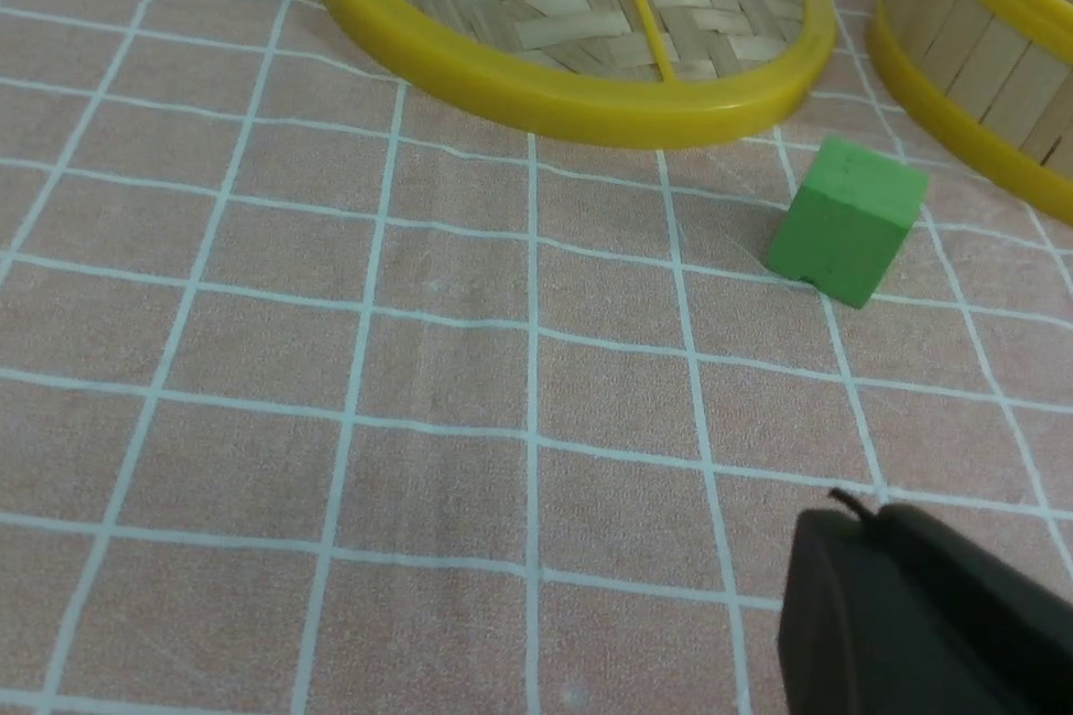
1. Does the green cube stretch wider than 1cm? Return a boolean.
true
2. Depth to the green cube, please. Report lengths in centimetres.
30.7
